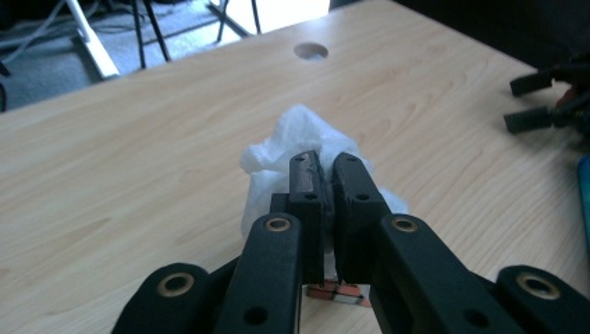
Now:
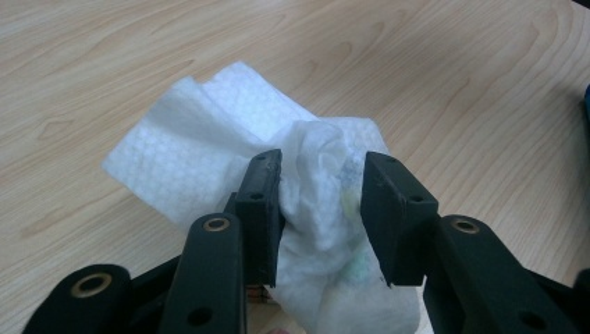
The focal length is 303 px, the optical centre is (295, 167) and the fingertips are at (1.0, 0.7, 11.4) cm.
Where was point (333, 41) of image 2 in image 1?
[376, 118]
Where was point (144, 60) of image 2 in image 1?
[242, 129]
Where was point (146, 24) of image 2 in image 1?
[243, 102]
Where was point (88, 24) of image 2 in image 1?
[204, 102]
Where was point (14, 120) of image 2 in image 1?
[164, 168]
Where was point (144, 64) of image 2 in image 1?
[242, 132]
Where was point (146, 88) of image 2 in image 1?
[245, 149]
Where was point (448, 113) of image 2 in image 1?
[465, 176]
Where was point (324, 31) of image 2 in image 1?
[370, 110]
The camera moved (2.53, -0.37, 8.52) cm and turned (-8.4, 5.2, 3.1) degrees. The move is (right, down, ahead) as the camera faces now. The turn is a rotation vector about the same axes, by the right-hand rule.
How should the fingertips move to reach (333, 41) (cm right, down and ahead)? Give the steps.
In image 1: (376, 118)
Lens distortion: small
Without the rotation = (376, 118) rotated by (8.4, -5.2, -3.1) degrees = (345, 69)
Parallax in y = 69 − 41 = 28 px
Pixels from centre = 69 − 167 = -98 px
Depth = (focal length × move down − pixels from centre × move ahead) ÷ parallax = (303 × (-0.37) − (-98) × 8.52) ÷ 28 = (-112.11 − (-834.96)) ÷ 28 = 722.85 ÷ 28 = 25.8 cm
Right of the camera = (x − centre x) × depth ÷ focal length = (333 − 295) × 25.8 ÷ 303 = 3.2 cm
Down from the camera = (y − centre y) × depth ÷ focal length = (41 − 167) × 25.8 ÷ 303 = -10.7 cm
Offset = (right, down, depth) − fingertips = (3.2, -10.7, 25.8) − (1.0, 0.7, 11.4) = (2.2, -11.4, 14.4) cm
Between the fingers? no
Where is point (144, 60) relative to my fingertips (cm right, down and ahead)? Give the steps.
In image 1: (242, 129)
Lens distortion: small
Without the rotation = (242, 129) rotated by (8.4, -5.2, -3.1) degrees = (208, 85)
Parallax in x = 208 − 144 = 64 px
Pixels from centre = 208 − 295 = -87 px
Depth = (focal length × move right − pixels from centre × move ahead) ÷ parallax = (303 × 2.53 − (-87) × 8.52) ÷ 64 = (766.59 − (-741.24)) ÷ 64 = 1507.83 ÷ 64 = 23.6 cm
Right of the camera ≈ -11.9 cm
Down from the camera ≈ -8.4 cm
Offset = (right, down, depth) − fingertips = (-11.9, -8.4, 23.6) − (1.0, 0.7, 11.4) = (-12.9, -9.1, 12.2) cm
Between the fingers? no
